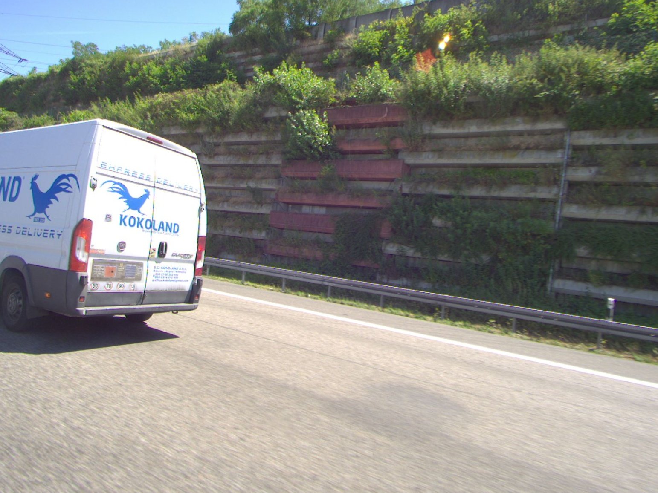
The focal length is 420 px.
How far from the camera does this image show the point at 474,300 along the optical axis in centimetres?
1434

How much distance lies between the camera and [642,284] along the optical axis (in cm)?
1298

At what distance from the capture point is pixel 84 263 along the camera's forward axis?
4.60 m

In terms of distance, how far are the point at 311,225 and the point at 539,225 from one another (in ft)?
30.1

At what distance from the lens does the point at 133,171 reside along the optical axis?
4.39 metres

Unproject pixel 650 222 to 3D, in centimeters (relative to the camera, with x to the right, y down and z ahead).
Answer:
(1005, -72, 1354)

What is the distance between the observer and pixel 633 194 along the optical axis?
1359 cm

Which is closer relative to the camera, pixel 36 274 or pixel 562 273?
pixel 36 274

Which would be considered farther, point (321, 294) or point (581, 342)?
point (321, 294)

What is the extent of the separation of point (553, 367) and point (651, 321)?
6.27 meters

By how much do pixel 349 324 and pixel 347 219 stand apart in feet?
28.7

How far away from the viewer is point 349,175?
1884cm

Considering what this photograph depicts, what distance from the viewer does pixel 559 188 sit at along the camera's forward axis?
578 inches

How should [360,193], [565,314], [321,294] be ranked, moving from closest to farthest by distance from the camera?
[565,314]
[321,294]
[360,193]

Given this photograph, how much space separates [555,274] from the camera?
1406cm

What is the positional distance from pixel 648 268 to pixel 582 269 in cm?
194

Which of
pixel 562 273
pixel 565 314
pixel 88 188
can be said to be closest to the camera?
pixel 88 188

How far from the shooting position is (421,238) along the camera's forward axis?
53.9 feet

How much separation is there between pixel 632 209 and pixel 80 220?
15251 mm

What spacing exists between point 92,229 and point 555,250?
13796mm

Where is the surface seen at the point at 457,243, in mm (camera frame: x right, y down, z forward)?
(4731, -116, 15736)

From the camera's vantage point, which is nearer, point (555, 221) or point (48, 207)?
point (48, 207)

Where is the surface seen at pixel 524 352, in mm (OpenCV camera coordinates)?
(4201, 2195, 9144)
